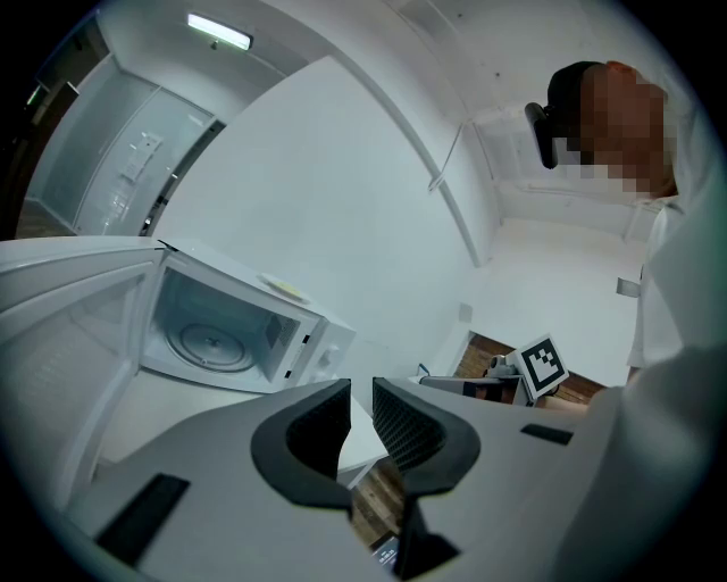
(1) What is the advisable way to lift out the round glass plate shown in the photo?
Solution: Grip it gently but securely by its edge and keep it level while lifting it out, as glass can chip or break.
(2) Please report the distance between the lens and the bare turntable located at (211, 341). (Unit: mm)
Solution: 353 millimetres
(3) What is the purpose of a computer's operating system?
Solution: An operating system manages a computer's hardware and provides the services that other programs need to run.
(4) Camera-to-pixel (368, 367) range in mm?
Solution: 1146 millimetres
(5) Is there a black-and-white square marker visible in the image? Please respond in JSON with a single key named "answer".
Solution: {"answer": "yes"}
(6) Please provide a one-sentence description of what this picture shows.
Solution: A wide-angle view past a gripper's dark, textured jaws shows an open white microwave in a white-walled room, with a person in a dark cap and pale clothing on the right.
